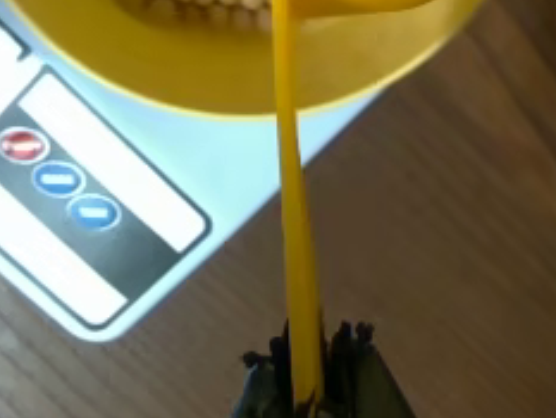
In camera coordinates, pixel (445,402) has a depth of twenty-eight centimetres.
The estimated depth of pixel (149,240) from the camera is twenty-four centimetres.
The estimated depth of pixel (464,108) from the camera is twenty-five centimetres.
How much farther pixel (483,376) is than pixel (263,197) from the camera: five centimetres.
